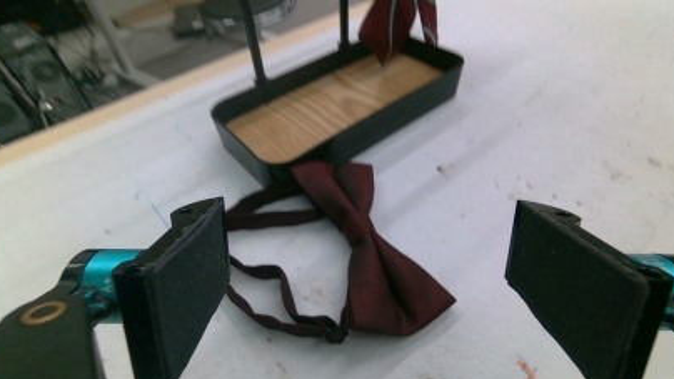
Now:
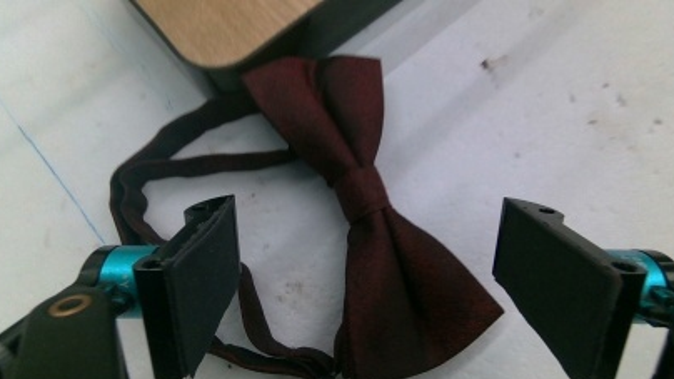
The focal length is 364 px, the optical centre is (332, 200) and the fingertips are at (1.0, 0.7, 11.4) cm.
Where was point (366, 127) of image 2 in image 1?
[362, 194]
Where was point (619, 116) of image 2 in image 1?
[528, 193]
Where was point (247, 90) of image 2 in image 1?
[293, 175]
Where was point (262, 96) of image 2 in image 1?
[302, 177]
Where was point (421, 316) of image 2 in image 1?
[398, 299]
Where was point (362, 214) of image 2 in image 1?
[359, 237]
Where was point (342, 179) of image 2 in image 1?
[347, 219]
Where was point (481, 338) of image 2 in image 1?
[441, 318]
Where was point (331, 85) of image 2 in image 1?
[342, 175]
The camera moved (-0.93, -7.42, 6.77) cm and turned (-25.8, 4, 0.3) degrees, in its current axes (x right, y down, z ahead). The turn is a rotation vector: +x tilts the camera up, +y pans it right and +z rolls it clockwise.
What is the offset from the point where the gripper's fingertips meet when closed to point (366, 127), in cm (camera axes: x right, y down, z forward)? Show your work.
Match in image 1: (362, 194)
Lens distortion: small
Without the rotation = (362, 194) rotated by (25.8, -4, -0.3) degrees = (338, 17)
Parallax in y = 17 - 127 = -110 px
Pixels from centre = 17 - 200 = -183 px
Depth = (focal length * move down - pixels from centre * move ahead) / parallax = (364 * (-7.42) - (-183) * 6.77) / (-110) = (-2700.88 - (-1238.91)) / (-110) = -1461.97 / (-110) = 13.3 cm
Right of the camera = (x - centre x) * depth / focal length = (366 - 332) * 13.3 / 364 = 1.2 cm
Down from the camera = (y - centre y) * depth / focal length = (127 - 200) * 13.3 / 364 = -2.7 cm
Offset = (right, down, depth) - fingertips = (1.2, -2.7, 13.3) - (1.0, 0.7, 11.4) = (0.2, -3.4, 1.9) cm
Between the fingers? no
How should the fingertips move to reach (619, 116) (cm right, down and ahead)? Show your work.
Match in image 1: (528, 193)
Lens distortion: small
Without the rotation = (528, 193) rotated by (25.8, -4, -0.3) degrees = (516, 18)
Parallax in x = 516 - 619 = -103 px
Pixels from centre = 516 - 332 = 184 px
Depth = (focal length * move right - pixels from centre * move ahead) / parallax = (364 * (-0.93) - 184 * 6.77) / (-103) = (-338.52 - 1245.68) / (-103) = -1584.2 / (-103) = 15.4 cm
Right of the camera ≈ 12.3 cm
Down from the camera ≈ -3.6 cm
Offset = (right, down, depth) - fingertips = (12.3, -3.6, 15.4) - (1.0, 0.7, 11.4) = (11.3, -4.3, 4.0) cm
Between the fingers? no
